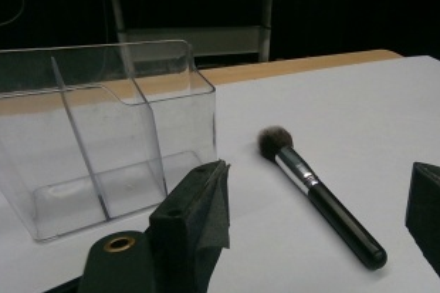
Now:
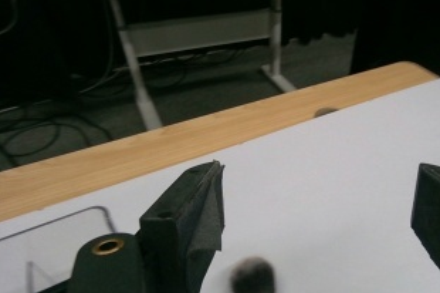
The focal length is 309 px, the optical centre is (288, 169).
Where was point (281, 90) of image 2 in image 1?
hidden
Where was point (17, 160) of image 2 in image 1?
hidden
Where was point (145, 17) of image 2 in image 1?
[143, 23]
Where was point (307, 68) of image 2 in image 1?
hidden
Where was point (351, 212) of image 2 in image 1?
[345, 122]
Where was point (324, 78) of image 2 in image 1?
hidden
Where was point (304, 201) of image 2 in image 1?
[307, 114]
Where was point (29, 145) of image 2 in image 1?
hidden
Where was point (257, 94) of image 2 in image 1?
hidden
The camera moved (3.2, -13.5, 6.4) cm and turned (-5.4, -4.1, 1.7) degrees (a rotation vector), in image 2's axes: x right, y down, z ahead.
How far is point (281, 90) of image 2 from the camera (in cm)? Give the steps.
Same point in image 1: hidden, so can't triangulate
Depth ~ 177.5 cm
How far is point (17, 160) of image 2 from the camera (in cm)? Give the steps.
Same point in image 1: hidden, so can't triangulate
Depth ~ 130.4 cm
